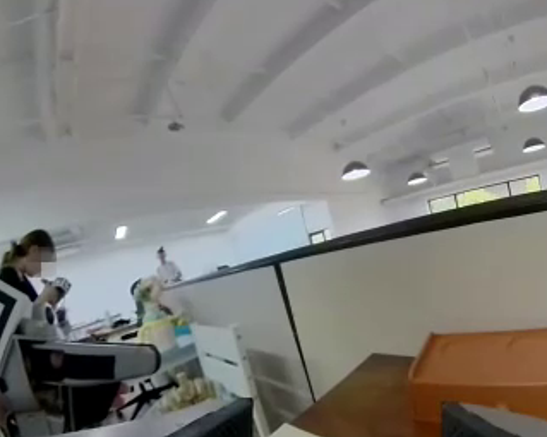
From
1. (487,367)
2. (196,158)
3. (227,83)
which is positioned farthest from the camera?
(196,158)

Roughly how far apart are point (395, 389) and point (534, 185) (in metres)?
5.67

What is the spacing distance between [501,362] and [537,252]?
7.06 inches

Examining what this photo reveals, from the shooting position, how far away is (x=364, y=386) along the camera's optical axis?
1.261 ft

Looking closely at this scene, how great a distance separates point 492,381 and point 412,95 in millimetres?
4797

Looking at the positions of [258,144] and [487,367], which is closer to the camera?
[487,367]

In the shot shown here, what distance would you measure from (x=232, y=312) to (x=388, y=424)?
2.831 ft

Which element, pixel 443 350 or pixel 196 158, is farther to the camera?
pixel 196 158

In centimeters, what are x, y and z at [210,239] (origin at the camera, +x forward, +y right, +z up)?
(532.7, -128.3, -39.0)

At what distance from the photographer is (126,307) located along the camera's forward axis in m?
4.59

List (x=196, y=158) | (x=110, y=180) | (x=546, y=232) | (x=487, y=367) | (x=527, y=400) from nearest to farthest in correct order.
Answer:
1. (x=527, y=400)
2. (x=487, y=367)
3. (x=546, y=232)
4. (x=110, y=180)
5. (x=196, y=158)

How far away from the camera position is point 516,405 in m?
0.15

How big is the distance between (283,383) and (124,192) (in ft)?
13.51

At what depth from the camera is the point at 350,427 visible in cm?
28.7

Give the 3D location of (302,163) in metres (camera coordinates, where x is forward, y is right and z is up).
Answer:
(5.183, 0.552, 1.092)

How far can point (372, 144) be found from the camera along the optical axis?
205.45 inches

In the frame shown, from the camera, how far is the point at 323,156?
17.607 feet

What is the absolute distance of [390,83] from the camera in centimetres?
366.2

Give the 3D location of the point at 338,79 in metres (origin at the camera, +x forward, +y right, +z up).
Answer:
(3.711, 0.875, 2.113)

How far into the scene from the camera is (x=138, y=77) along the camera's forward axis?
3044 mm

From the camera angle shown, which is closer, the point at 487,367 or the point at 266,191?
the point at 487,367

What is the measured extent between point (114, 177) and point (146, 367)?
177.68 inches

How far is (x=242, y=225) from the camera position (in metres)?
5.49
